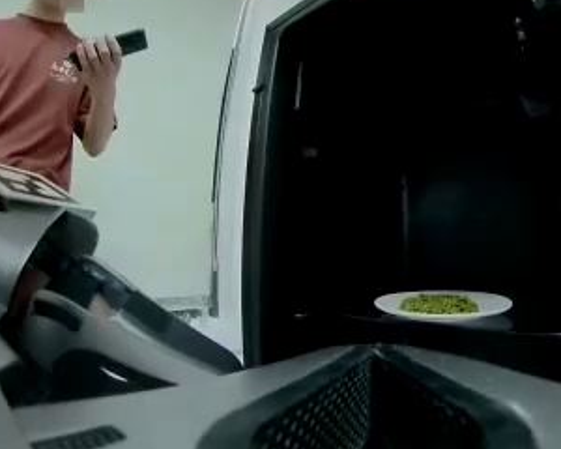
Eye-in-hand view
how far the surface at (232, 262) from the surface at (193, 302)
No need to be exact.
approx. 0.4 m

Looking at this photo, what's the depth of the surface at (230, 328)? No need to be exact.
approx. 1.3 m

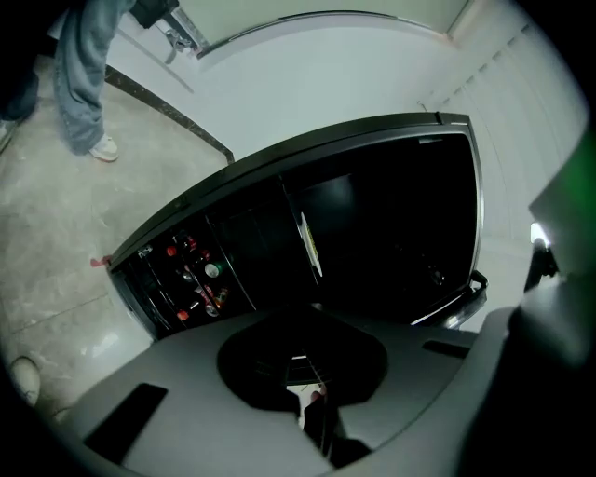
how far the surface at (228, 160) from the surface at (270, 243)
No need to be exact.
approx. 1.5 m

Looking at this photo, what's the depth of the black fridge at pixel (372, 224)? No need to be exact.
approx. 0.4 m

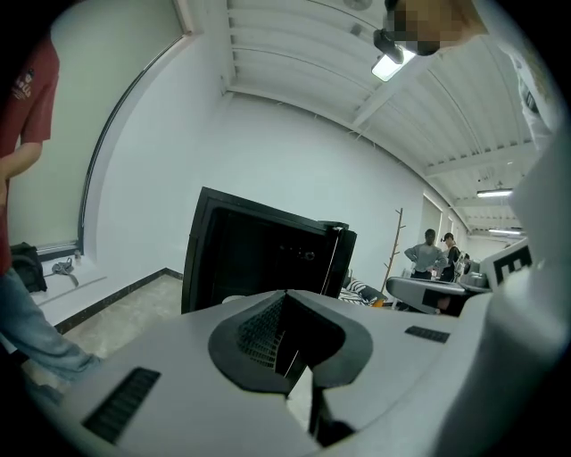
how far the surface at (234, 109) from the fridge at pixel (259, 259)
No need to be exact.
approx. 2.0 m

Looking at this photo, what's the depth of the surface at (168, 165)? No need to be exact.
approx. 1.0 m

